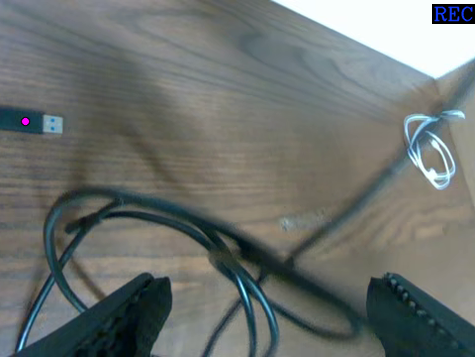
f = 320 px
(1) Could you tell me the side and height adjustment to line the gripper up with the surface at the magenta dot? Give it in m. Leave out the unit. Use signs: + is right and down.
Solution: -0.171, -0.010
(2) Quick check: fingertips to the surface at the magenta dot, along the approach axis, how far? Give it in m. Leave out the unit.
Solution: 0.146
